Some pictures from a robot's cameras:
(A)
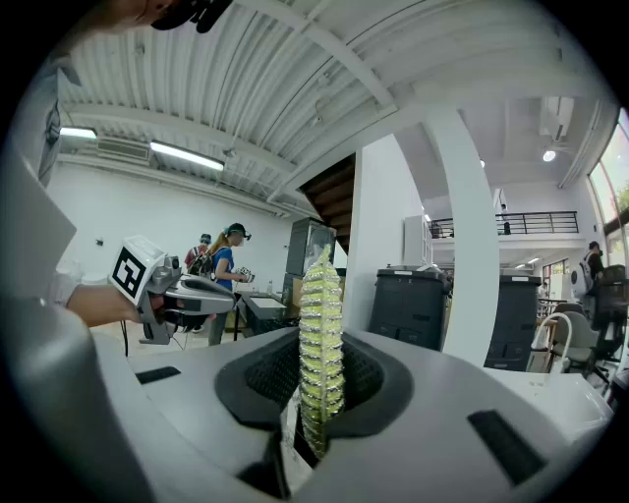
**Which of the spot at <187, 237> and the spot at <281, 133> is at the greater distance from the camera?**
The spot at <187, 237>.

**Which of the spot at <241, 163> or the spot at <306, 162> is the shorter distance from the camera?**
The spot at <306, 162>.

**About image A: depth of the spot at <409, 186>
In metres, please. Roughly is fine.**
Around 2.6 metres.

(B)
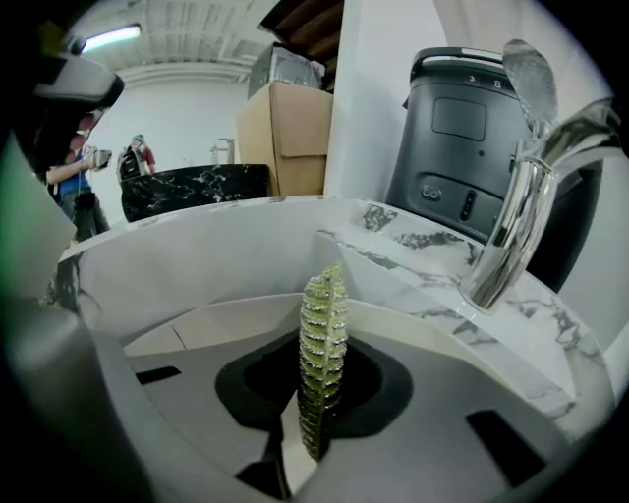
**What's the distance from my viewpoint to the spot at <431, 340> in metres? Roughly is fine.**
Around 0.1 metres.

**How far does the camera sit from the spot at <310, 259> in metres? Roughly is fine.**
Around 0.2 metres.

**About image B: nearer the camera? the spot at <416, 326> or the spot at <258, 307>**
The spot at <416, 326>.

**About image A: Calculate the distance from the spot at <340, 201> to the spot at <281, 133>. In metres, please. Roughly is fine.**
Around 1.5 metres.

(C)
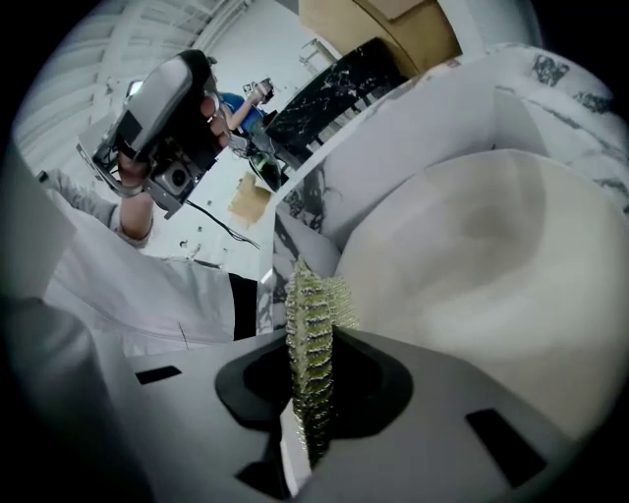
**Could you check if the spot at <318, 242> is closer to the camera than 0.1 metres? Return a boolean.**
False

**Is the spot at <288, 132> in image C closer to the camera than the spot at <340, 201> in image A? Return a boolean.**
True

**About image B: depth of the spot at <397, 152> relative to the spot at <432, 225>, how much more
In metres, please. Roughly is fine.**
Around 0.5 metres.

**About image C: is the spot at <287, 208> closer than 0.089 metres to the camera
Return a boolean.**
False

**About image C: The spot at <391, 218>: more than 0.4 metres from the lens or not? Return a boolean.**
False

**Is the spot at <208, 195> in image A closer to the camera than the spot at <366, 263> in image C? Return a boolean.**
False

